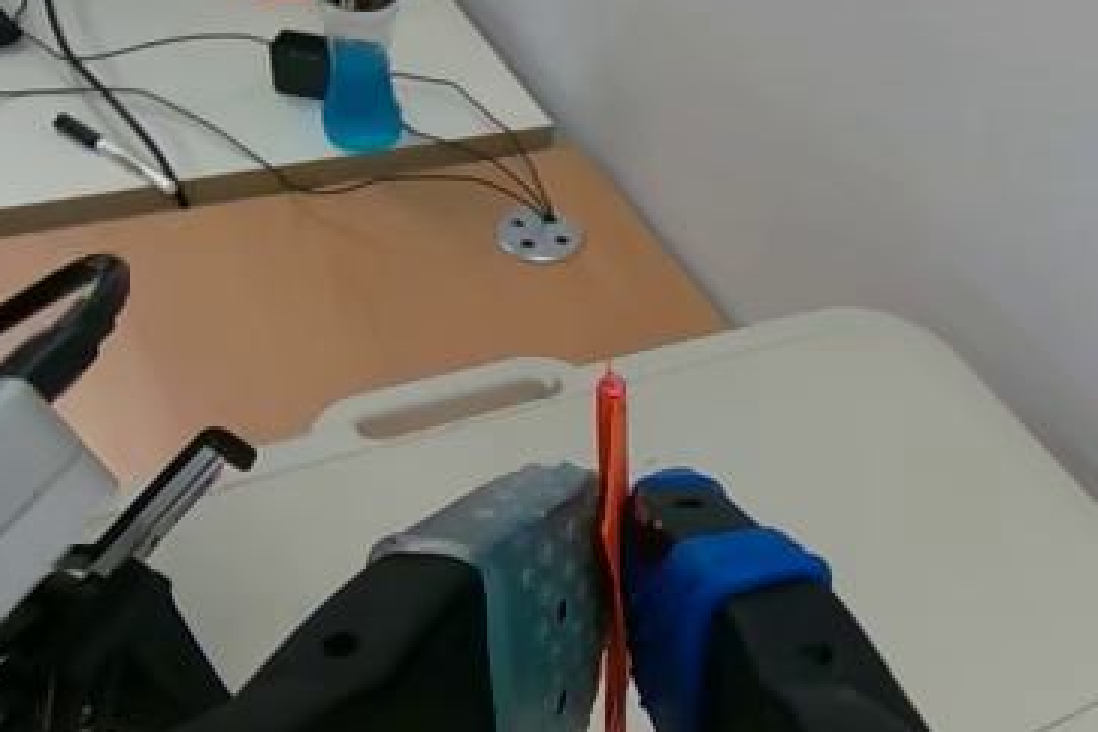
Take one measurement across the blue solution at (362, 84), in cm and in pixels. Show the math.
Real span ≈ 9.3 cm
Edge pixels: (362, 43), (362, 152)
Apparent span = 152 - 43 = 109 px
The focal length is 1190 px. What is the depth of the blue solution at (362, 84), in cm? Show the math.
Distance = focal length · real span / apparent span = 1190 · 9.3 / 109 = 101.5 cm
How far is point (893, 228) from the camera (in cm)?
80.8
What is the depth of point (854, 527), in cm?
59.0
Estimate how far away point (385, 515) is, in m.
0.535
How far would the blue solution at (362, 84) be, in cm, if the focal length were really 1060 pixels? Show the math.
Distance = focal length · real span / apparent span = 1060 · 9.3 / 109 = 90.4 cm
